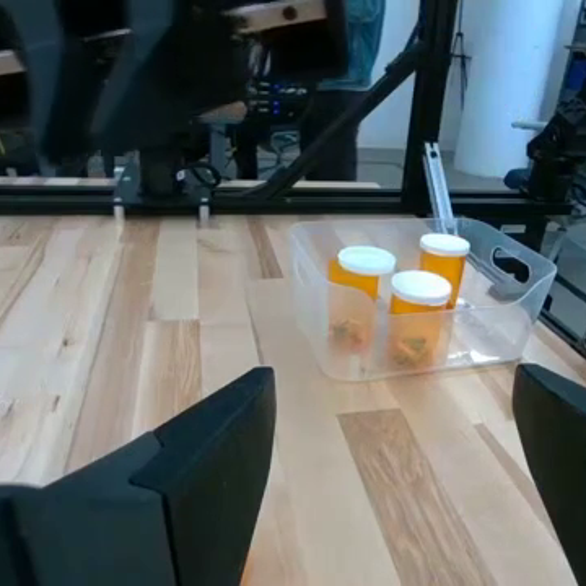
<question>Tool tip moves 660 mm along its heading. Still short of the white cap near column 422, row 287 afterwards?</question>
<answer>No</answer>
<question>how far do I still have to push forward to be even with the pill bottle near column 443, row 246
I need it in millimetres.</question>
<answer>325</answer>
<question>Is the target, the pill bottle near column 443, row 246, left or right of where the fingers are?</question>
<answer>right</answer>
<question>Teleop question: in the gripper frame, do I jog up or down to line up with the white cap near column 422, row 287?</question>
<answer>down</answer>
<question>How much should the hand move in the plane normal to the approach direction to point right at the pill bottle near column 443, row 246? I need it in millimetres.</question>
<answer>right 63; down 52</answer>
